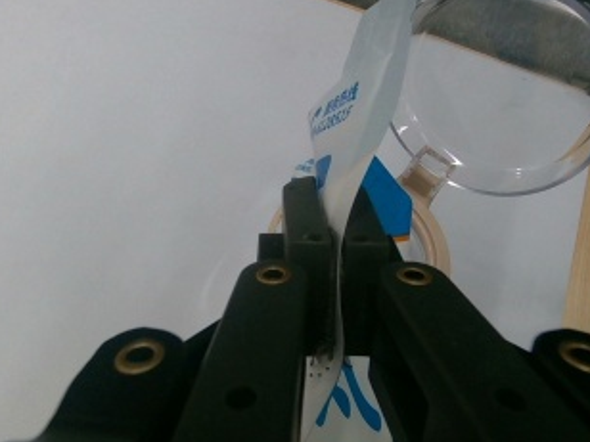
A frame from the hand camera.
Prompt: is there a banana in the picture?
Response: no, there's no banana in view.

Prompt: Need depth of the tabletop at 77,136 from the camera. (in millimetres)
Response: 297 mm

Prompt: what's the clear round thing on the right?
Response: a see-through plastic lid

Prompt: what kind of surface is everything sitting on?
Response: a plain white surface

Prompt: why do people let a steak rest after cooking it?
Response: resting helps the meat hold on to its juices when you cut it.

